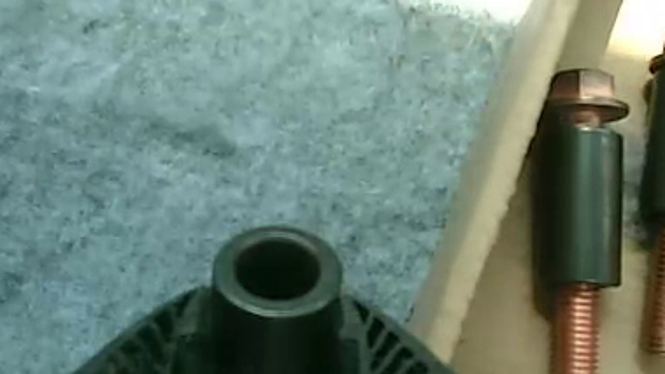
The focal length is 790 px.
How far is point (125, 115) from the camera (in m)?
0.196
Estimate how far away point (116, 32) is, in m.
0.200
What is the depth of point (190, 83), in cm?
19.7
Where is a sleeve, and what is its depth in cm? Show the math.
Position in the image: (276, 334)
Opposite edges: (186, 343), (355, 343)
Apparent size = 355 - 186 = 169 px
Physical size ≈ 2.5 cm
Depth = focal length * physical size / apparent size = 790 * 2.5 / 169 = 11.7 cm
